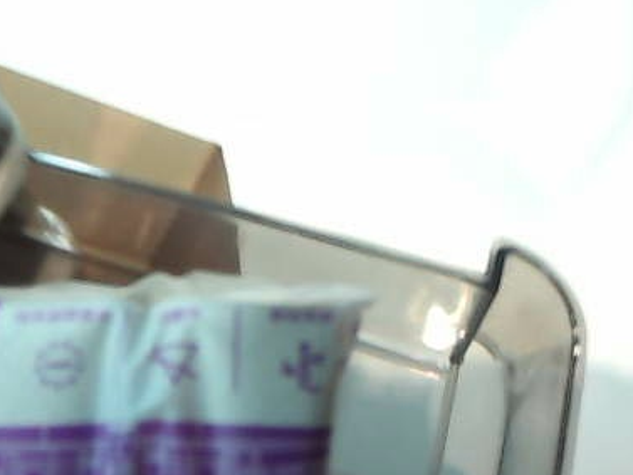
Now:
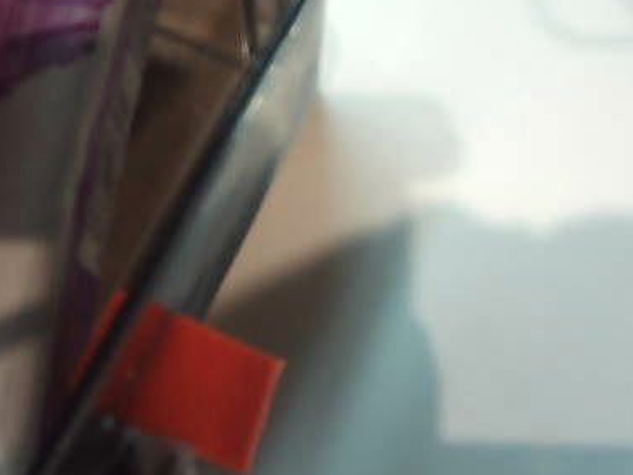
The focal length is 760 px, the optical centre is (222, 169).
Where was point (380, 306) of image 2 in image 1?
hidden
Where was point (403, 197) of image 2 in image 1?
hidden
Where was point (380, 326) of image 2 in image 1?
out of view
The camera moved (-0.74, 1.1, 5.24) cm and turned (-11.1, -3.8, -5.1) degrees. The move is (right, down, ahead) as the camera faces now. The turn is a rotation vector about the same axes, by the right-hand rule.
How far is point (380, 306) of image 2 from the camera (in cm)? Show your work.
Same point in image 1: hidden, so can't triangulate
Depth by eye ~ 21.4 cm
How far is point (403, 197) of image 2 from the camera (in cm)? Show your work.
Same point in image 1: hidden, so can't triangulate
Depth by eye ~ 22.5 cm
